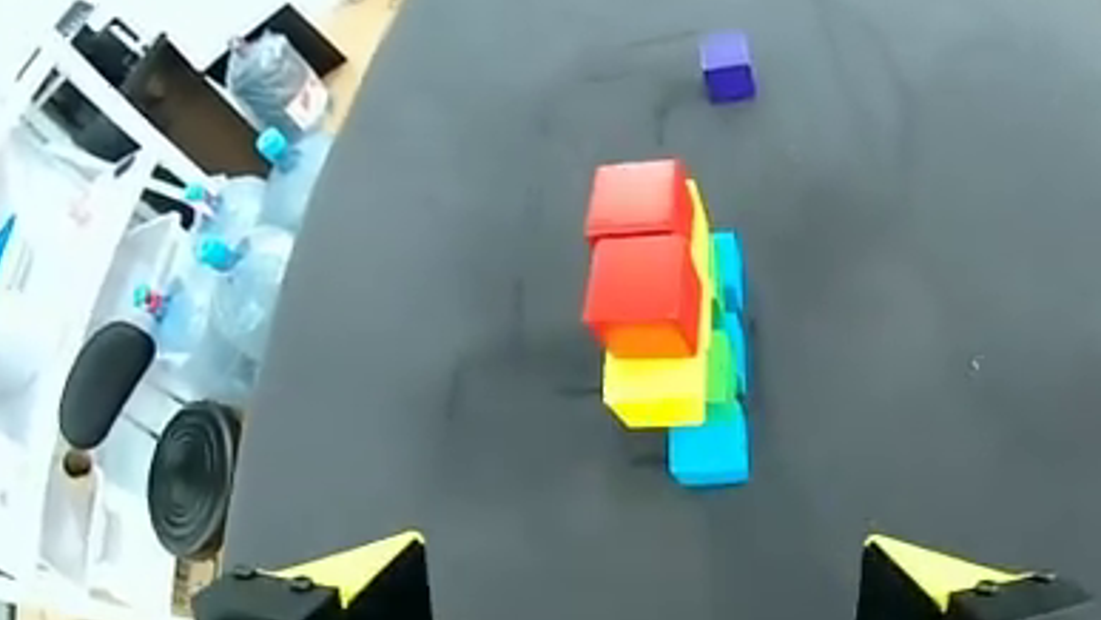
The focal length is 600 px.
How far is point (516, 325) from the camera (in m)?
0.334
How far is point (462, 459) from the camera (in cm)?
30.6
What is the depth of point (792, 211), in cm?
31.9
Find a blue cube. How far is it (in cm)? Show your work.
Location: (709, 456)
Opposite edges: (671, 448), (748, 443)
Size in pixels = √((748 - 671)² + (448 - 443)²) = 77 px
Physical size ≈ 3.2 cm
Distance = focal length × physical size / size in pixels = 600 × 3.2 / 77 = 24.9 cm
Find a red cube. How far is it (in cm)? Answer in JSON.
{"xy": [641, 197], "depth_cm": 19.7}
